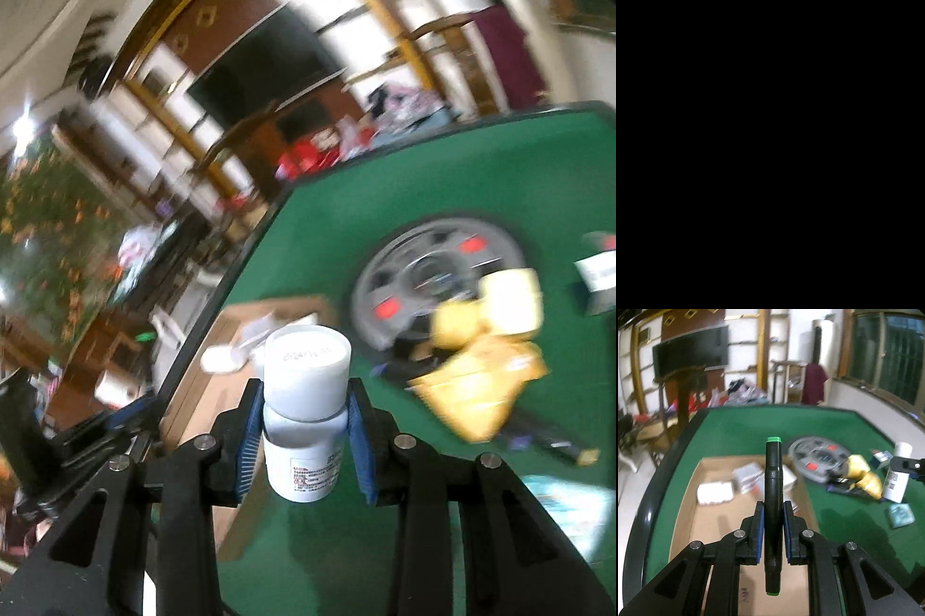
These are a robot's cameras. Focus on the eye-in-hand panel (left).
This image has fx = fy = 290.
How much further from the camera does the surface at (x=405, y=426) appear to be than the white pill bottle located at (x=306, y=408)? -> Roughly 118mm
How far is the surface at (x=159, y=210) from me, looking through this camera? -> Roughly 2917mm
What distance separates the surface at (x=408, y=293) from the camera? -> Roughly 303mm
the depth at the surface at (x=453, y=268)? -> Roughly 286mm
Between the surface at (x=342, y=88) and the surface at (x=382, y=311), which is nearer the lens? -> The surface at (x=382, y=311)
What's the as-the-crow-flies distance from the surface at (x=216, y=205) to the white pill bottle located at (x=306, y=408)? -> Roughly 2929mm
